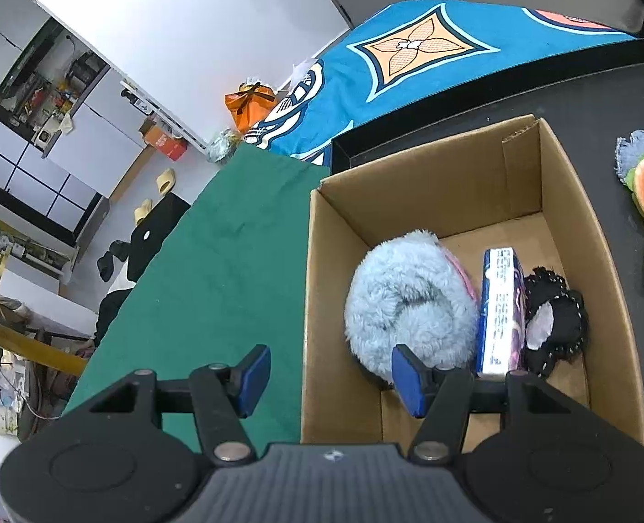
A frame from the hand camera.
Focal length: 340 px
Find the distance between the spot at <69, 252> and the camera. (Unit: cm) approx. 255.3 cm
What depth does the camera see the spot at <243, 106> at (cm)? approx. 122.3 cm
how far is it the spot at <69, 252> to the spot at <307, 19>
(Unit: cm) approx. 281.6 cm
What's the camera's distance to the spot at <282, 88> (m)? approx. 1.352 m
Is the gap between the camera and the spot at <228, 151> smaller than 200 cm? yes
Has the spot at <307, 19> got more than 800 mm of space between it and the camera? yes
